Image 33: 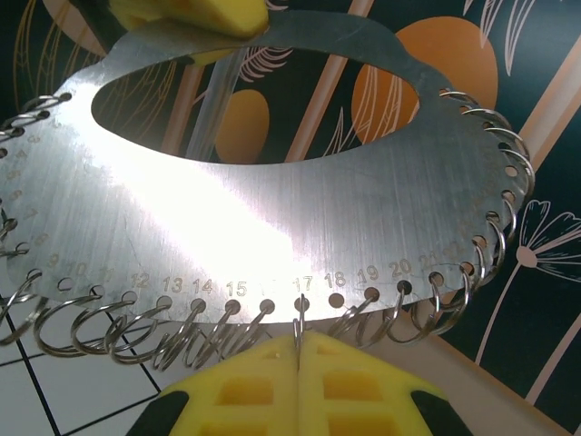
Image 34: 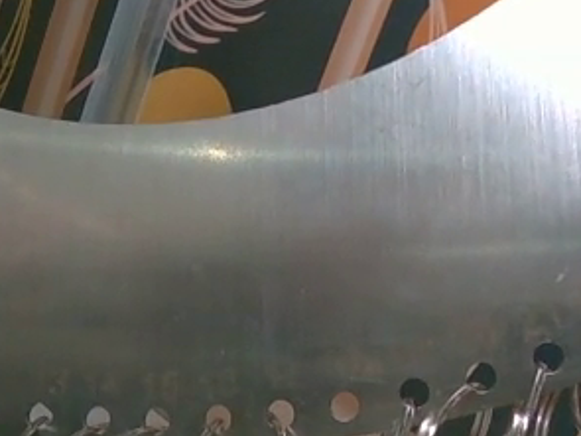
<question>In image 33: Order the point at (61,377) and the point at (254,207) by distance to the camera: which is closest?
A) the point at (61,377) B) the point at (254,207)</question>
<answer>B)</answer>
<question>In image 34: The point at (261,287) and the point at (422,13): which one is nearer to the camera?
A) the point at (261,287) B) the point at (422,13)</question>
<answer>A)</answer>
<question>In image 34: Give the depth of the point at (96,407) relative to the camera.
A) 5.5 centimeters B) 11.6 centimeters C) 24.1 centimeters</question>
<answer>B)</answer>
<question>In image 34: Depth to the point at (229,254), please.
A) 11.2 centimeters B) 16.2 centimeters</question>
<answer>A)</answer>
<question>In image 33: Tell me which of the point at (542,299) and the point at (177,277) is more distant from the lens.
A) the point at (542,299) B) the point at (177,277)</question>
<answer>A)</answer>
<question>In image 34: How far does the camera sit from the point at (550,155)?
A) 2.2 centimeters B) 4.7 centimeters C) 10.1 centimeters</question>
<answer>C)</answer>
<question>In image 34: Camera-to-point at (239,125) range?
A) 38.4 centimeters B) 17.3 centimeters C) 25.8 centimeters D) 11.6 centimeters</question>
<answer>D)</answer>
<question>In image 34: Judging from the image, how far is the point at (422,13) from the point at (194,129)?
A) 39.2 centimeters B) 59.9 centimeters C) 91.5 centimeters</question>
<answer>B)</answer>
